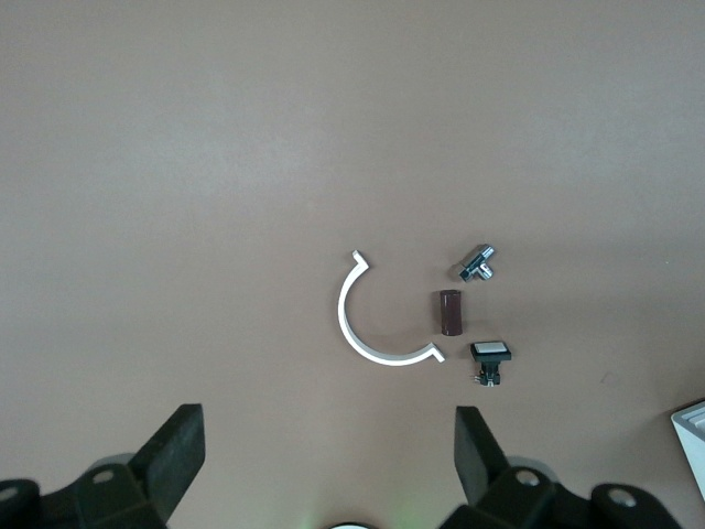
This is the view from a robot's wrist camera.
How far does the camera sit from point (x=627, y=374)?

about 25 inches

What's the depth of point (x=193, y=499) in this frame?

about 27 inches

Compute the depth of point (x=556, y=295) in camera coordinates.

about 24 inches

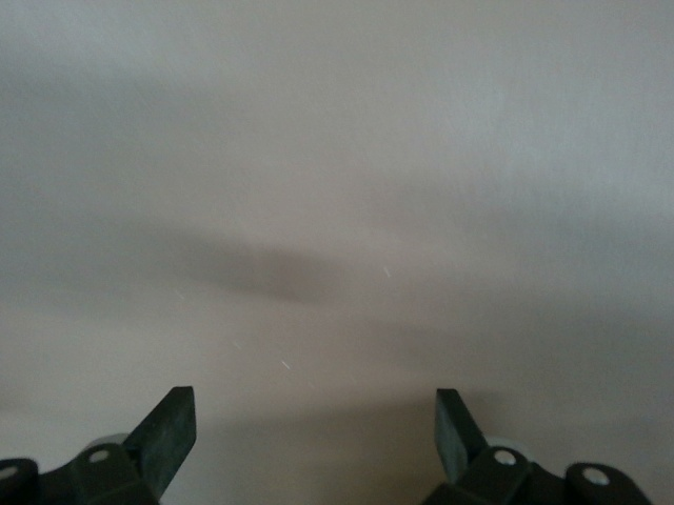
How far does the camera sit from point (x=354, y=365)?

about 11 inches

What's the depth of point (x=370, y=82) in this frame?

about 9 inches

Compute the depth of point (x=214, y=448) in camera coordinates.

about 12 inches

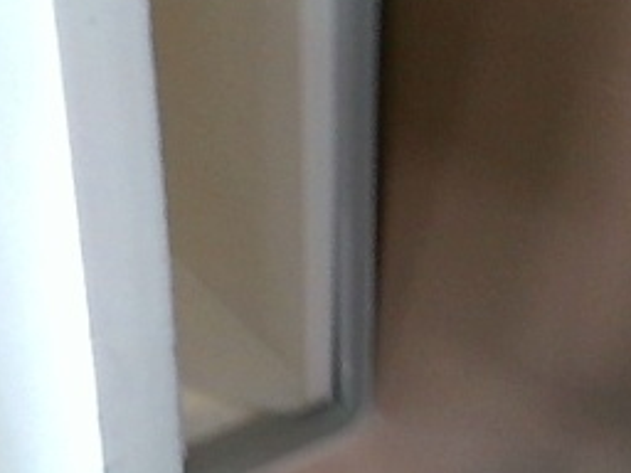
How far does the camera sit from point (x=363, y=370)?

about 15 inches

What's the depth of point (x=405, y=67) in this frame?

about 13 inches

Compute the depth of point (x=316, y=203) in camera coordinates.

about 14 inches

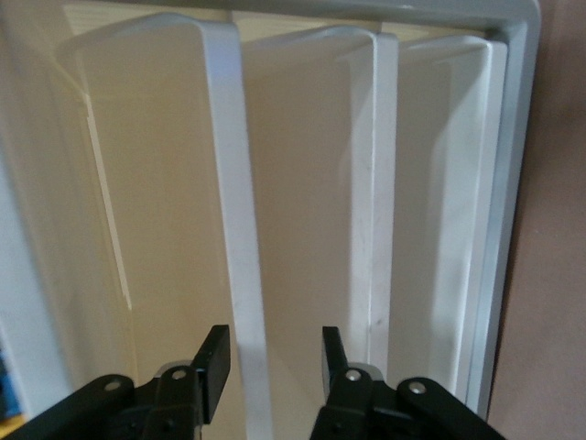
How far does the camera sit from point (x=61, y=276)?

about 5 inches

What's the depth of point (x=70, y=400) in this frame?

about 4 inches

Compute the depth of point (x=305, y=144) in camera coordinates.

about 8 inches

